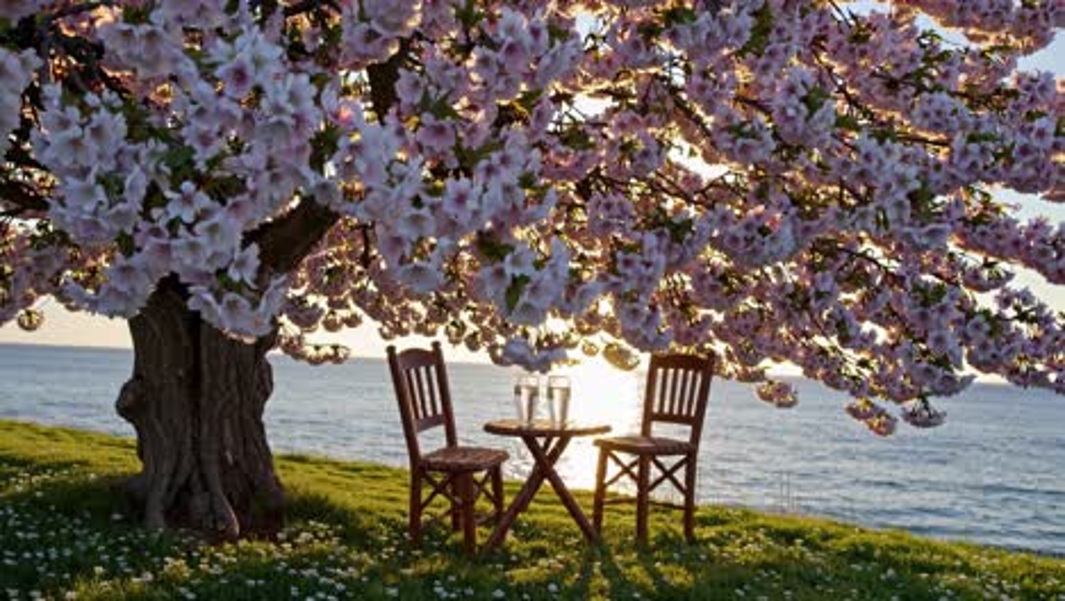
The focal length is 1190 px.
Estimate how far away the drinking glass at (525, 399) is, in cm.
864.8
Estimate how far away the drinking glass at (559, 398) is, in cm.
868.8
